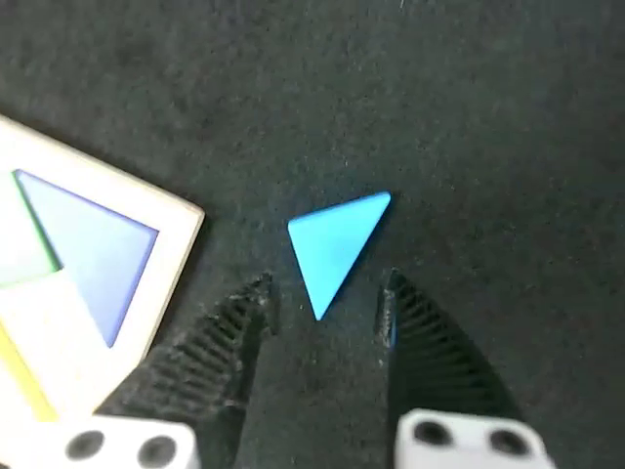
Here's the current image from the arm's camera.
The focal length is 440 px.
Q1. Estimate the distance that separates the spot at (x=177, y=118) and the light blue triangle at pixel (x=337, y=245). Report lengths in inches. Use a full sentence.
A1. The segment joining the spot at (x=177, y=118) and the light blue triangle at pixel (x=337, y=245) has a length of 2.6 inches.

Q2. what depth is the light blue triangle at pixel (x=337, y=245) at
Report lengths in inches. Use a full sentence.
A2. The distance between the lens and the light blue triangle at pixel (x=337, y=245) is 5.9 inches.

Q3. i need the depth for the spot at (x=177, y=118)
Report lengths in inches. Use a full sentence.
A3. From the lens, the spot at (x=177, y=118) is about 5.6 inches away.

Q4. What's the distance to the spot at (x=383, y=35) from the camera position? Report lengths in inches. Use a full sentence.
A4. The spot at (x=383, y=35) is at a depth of 5.3 inches.

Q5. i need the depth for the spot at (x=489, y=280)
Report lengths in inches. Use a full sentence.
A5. Looking through the camera, the spot at (x=489, y=280) is about 6.1 inches away.

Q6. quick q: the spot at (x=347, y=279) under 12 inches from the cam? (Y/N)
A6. Y

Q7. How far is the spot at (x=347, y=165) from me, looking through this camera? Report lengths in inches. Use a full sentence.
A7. From the look of it, the spot at (x=347, y=165) is 5.7 inches from the camera.

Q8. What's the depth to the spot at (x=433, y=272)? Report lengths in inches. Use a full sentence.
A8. The scene depth at the spot at (x=433, y=272) is 6.1 inches.

